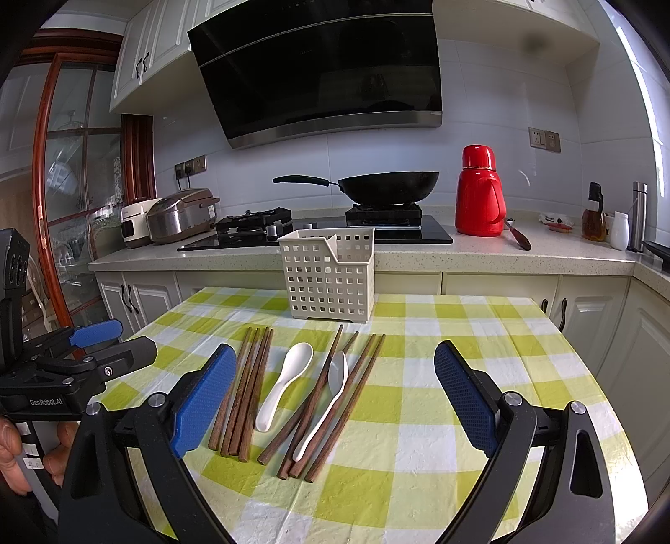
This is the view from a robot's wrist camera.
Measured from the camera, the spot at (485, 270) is 44.3 centimetres away.
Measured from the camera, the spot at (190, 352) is 36.4 centimetres away.
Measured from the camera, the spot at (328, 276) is 41.4 centimetres away.
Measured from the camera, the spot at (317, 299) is 43.5 centimetres away.
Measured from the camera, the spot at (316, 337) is 40.0 centimetres away.
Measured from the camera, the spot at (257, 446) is 20.7 centimetres away.
